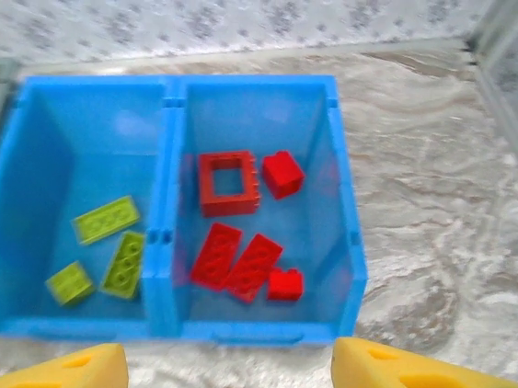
Prompt: If this image were mirrored top-to-bottom, would the green brick at (x=118, y=215) then be to the left or right of the red block at (x=283, y=175)?
Response: Left

Prompt: If the arms must not cross, with one working from the image's left and the other from its right, which object goes to the right arm, the small red plastic lego brick at (x=285, y=285) or the green brick at (x=118, y=215)?
Response: The small red plastic lego brick

Prompt: If horizontal pixel positions are counted from the image's left edge, is the small red plastic lego brick at (x=285, y=285)'s value smaller or larger than the gripper's?
Response: Larger

